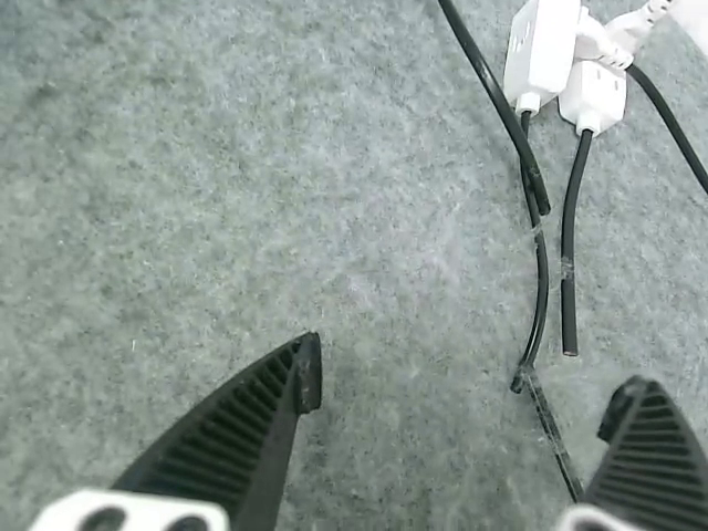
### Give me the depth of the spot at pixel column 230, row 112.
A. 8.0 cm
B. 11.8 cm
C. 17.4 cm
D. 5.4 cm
C.

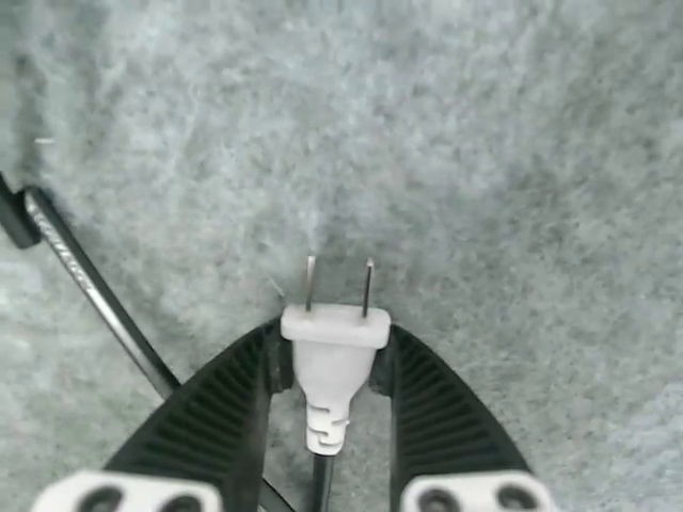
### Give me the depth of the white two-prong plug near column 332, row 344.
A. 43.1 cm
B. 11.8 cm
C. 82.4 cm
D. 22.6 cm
B.

